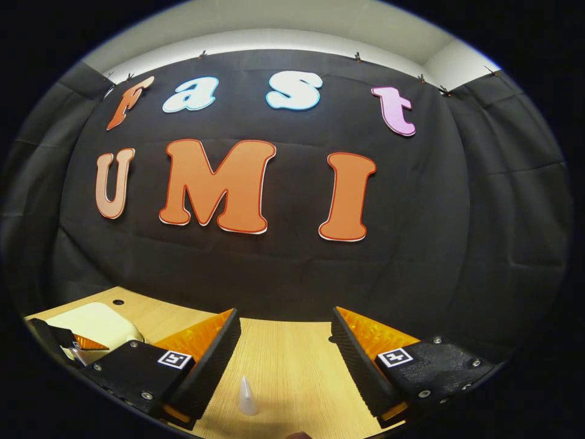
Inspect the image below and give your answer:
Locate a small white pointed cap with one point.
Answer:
(247, 396)

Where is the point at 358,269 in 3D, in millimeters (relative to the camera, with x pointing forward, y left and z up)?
(626, -229, -194)

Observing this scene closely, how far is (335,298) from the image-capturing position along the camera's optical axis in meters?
0.64

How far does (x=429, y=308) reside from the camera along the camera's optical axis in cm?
66.0

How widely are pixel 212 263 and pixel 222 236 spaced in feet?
0.37

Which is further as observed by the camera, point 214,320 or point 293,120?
point 293,120

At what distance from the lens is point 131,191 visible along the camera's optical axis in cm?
53.3

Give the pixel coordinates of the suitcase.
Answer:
[94, 322]

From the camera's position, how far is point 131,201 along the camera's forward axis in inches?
21.09

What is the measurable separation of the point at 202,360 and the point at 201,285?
2.062 feet

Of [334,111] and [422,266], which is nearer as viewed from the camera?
[334,111]

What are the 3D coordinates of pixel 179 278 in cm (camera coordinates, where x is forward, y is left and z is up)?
(58.9, 40.5, -23.9)

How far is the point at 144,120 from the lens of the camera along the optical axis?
20.62 inches

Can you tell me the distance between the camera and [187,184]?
21.54 inches

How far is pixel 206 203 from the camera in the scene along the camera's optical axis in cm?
55.7

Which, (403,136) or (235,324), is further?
(403,136)

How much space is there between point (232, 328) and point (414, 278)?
76.7 centimetres

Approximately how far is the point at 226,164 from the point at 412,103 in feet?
2.63

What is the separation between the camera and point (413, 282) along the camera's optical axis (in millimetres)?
643
